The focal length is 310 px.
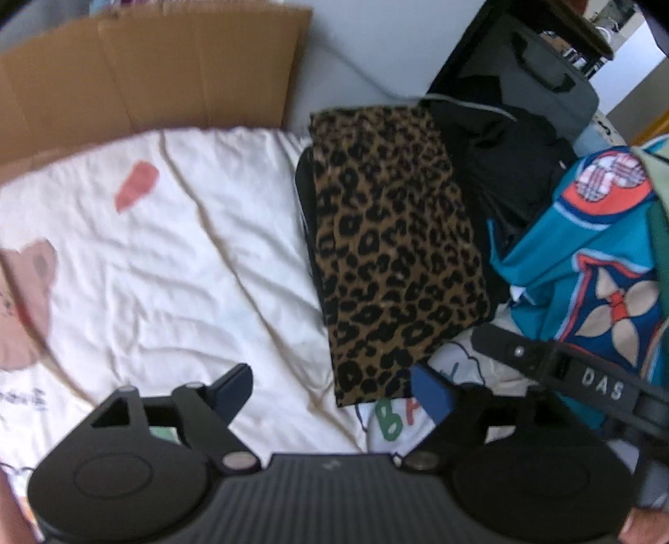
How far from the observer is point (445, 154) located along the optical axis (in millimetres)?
400

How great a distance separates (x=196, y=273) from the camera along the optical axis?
308 millimetres

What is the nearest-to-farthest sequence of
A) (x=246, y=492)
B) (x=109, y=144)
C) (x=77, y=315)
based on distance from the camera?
(x=246, y=492), (x=77, y=315), (x=109, y=144)

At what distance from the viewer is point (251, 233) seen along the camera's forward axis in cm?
34.2

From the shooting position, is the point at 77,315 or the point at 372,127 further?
the point at 372,127

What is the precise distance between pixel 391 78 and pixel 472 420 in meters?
0.427

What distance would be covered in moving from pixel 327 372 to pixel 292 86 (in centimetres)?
35.3

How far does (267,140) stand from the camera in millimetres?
391

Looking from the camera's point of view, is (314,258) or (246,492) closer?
(246,492)

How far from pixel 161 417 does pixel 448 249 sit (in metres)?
0.329

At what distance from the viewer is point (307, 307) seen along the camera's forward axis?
32.6cm

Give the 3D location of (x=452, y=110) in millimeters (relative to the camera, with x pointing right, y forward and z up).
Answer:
(194, 437, 272)

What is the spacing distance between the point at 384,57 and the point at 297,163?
18.7cm

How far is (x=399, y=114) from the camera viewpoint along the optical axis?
1.312ft

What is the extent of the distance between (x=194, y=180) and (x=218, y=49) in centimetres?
16.7

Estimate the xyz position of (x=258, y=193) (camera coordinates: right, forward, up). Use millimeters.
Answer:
(-91, 356, 95)

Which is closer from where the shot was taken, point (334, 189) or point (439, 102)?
point (334, 189)

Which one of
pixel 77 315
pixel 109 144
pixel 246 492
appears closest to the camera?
pixel 246 492

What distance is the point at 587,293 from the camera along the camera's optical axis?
0.266 meters

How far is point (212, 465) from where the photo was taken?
0.054 meters

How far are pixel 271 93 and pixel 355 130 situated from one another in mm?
119

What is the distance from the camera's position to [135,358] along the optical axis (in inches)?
10.11

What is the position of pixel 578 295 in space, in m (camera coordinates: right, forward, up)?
(0.285, 0.278, -0.022)
